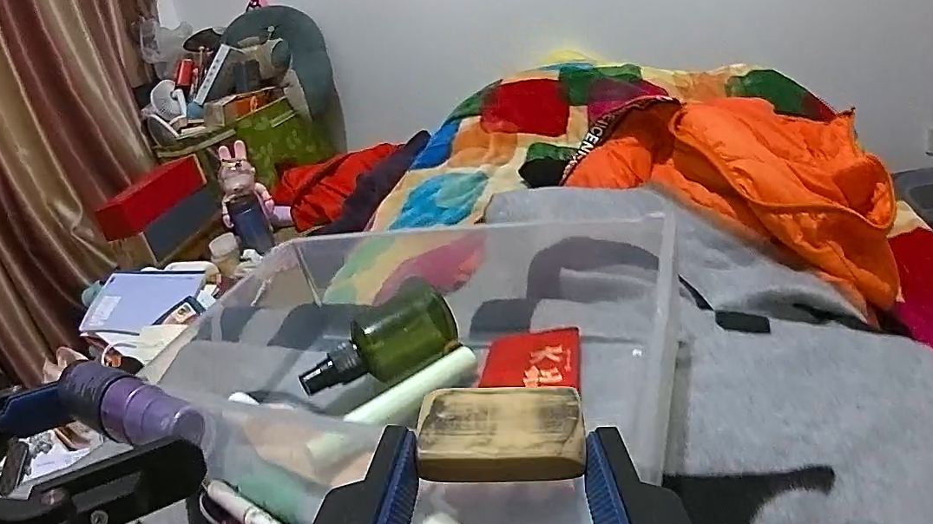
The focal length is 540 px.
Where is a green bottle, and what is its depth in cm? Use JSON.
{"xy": [411, 328], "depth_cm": 30.3}
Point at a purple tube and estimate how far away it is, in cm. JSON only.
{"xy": [132, 410], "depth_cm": 14.1}
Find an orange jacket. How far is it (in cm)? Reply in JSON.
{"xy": [788, 180], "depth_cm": 44.5}
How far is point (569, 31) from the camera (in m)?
1.574
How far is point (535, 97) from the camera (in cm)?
87.8
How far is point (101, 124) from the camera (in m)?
1.479
